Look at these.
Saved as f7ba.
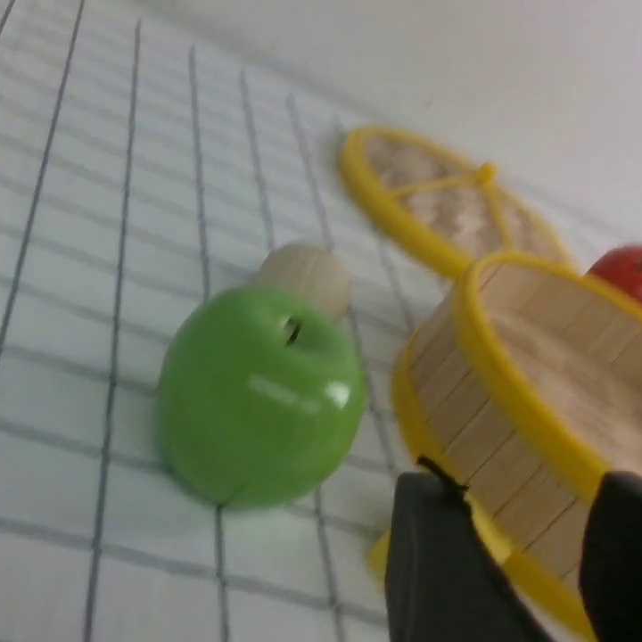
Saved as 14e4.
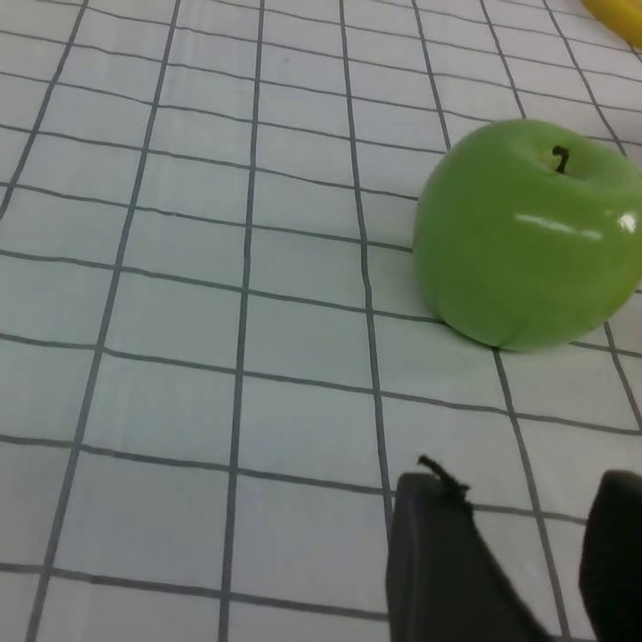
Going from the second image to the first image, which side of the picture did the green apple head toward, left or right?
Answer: left
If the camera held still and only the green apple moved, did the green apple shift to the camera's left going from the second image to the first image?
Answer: yes
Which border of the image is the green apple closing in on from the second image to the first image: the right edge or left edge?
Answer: left edge
